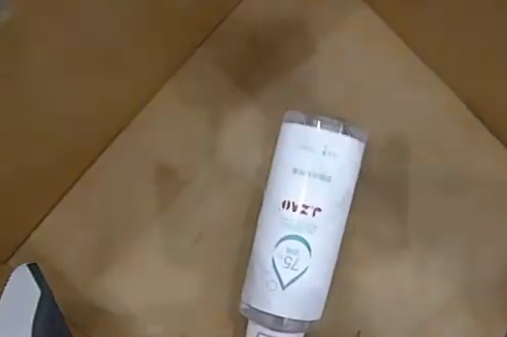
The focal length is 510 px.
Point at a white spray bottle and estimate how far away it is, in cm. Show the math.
Position in the image: (303, 217)
Endpoints: (250, 253), (334, 273)
Span in pixels = sqrt((334 - 250)^2 + (273 - 253)^2) = 86 px
Real span: about 3.8 cm
Depth = focal length * real span / span in pixels = 510 * 3.8 / 86 = 22.5 cm
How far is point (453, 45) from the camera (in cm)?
21.0
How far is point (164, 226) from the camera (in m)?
0.257
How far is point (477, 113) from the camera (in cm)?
24.8
